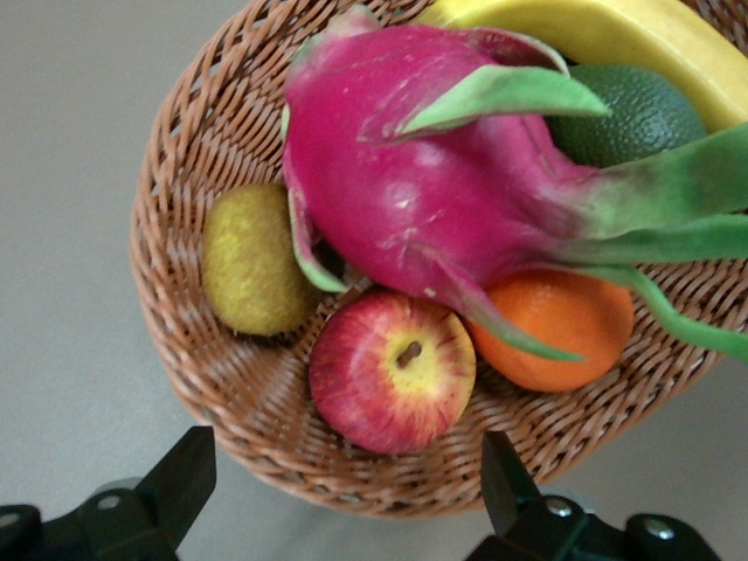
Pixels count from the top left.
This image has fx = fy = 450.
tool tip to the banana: 8.9 in
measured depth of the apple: 7.2 in
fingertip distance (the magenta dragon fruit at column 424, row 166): 4.1 in
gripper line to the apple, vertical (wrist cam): up: 1.3 in
